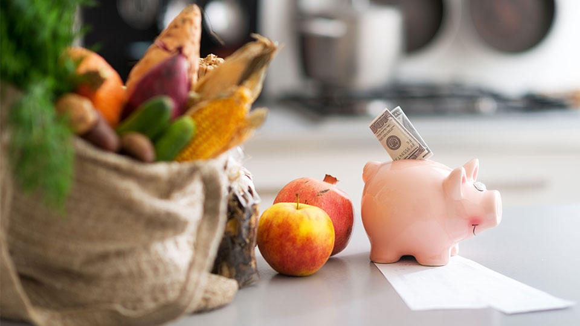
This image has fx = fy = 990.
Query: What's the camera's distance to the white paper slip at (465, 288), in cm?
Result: 95.2 centimetres
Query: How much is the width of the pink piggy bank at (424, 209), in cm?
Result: 14.2 centimetres
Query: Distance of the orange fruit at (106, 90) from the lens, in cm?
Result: 84.5 centimetres
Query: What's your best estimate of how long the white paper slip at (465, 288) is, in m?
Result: 0.193 metres
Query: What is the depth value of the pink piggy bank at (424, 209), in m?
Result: 1.000 metres
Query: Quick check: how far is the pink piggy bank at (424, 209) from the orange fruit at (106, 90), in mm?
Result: 348 millimetres
